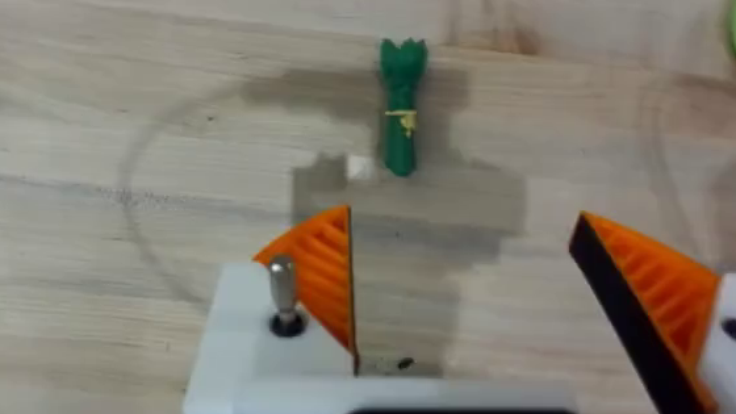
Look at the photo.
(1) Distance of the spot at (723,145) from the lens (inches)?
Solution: 15.6in.
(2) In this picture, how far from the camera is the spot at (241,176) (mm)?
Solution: 381mm.
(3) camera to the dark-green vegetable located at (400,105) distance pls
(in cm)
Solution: 36.0cm.
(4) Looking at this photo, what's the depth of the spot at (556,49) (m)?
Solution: 0.377m.
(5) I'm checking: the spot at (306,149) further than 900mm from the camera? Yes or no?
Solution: No.
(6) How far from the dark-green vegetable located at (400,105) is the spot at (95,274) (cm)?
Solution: 28.4cm.
